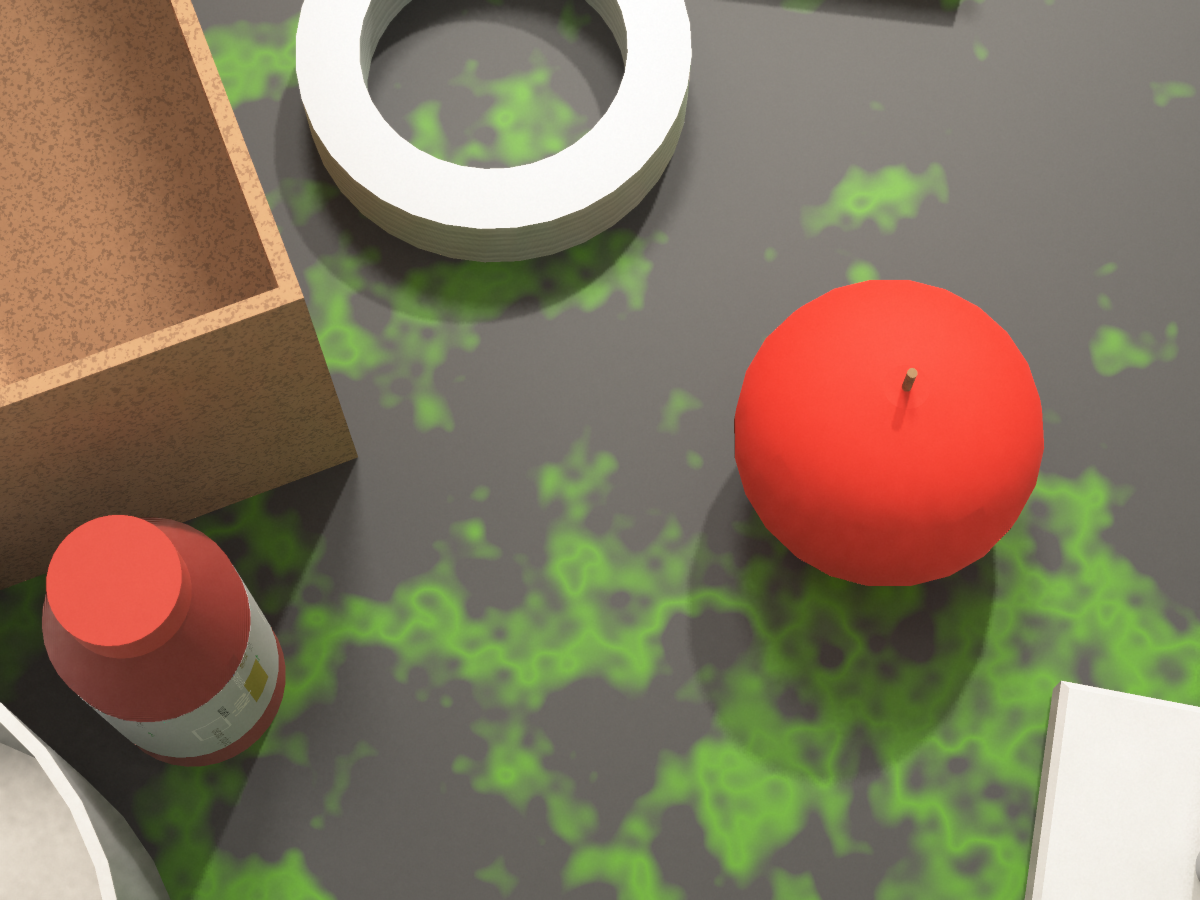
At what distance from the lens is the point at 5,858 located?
57.2 cm

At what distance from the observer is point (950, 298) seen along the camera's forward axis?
0.559 meters

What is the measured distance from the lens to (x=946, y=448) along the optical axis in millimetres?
537

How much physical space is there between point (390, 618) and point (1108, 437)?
20.5cm

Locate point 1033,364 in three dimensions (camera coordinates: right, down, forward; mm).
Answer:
(122, -24, 619)

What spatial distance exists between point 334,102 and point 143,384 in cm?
14.1

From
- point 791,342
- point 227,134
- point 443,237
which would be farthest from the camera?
point 443,237

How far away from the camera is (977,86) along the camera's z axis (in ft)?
2.116

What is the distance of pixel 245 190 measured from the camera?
0.504 metres

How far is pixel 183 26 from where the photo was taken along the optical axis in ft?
1.693

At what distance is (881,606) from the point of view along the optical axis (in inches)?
23.52

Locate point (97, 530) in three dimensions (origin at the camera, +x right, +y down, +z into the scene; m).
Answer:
(-0.112, 0.018, 0.492)

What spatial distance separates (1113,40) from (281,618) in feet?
0.969

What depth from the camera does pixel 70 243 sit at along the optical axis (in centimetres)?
62.6

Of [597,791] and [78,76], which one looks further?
[78,76]

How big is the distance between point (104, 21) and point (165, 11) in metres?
0.018

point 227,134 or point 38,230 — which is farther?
point 38,230

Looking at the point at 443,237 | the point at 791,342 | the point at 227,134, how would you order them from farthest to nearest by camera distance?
the point at 443,237 > the point at 791,342 > the point at 227,134

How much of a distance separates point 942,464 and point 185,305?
222 mm

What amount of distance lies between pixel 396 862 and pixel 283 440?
114 mm

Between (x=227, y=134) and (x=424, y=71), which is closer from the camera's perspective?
(x=227, y=134)

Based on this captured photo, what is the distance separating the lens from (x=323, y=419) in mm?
572

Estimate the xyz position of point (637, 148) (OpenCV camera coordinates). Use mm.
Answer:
(10, -84, 612)
